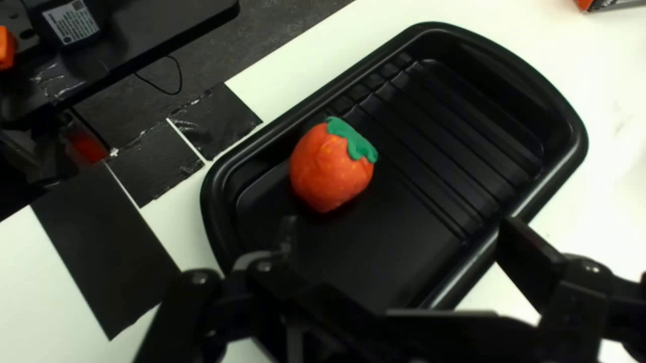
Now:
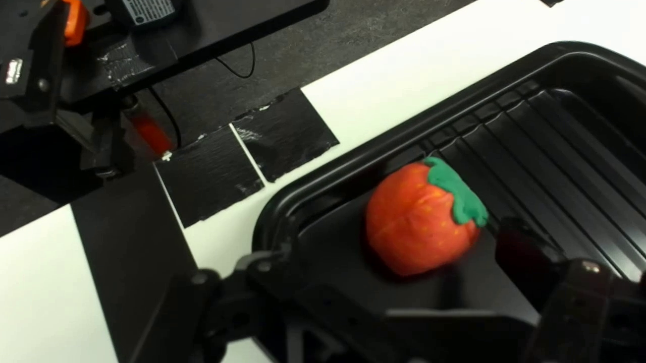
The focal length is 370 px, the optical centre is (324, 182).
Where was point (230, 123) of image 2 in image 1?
[167, 118]
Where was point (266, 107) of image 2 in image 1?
[197, 101]
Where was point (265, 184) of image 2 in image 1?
[205, 162]
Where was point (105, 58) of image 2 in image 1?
[38, 78]
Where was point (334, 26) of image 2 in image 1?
[256, 36]
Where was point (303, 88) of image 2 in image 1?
[226, 82]
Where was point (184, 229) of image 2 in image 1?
[140, 209]
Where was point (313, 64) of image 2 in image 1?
hidden
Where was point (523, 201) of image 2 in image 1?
[410, 146]
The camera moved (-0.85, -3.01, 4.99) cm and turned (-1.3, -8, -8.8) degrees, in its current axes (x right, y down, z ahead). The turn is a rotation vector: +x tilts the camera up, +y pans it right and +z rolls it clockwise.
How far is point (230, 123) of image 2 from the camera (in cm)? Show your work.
Match in image 1: (167, 118)
Lens distortion: small
Without the rotation = (167, 118) rotated by (1.3, 8, 8.8) degrees = (236, 94)
Parallax in y = 94 − 123 = -29 px
Pixels from centre = 94 − 182 = -88 px
Depth = (focal length × move down − pixels from centre × move ahead) / parallax = (370 × (-3.01) − (-88) × 4.99) / (-29) = (-1113.7 − (-439.12)) / (-29) = -674.58 / (-29) = 23.3 cm
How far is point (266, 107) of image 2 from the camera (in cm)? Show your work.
Match in image 1: (197, 101)
Lens distortion: small
Without the rotation = (197, 101) rotated by (1.3, 8, 8.8) degrees = (266, 81)
Parallax in y = 81 − 107 = -26 px
Pixels from centre = 81 − 182 = -101 px
Depth = (focal length × move down − pixels from centre × move ahead) / parallax = (370 × (-3.01) − (-101) × 4.99) / (-26) = (-1113.7 − (-503.99)) / (-26) = -609.71 / (-26) = 23.5 cm
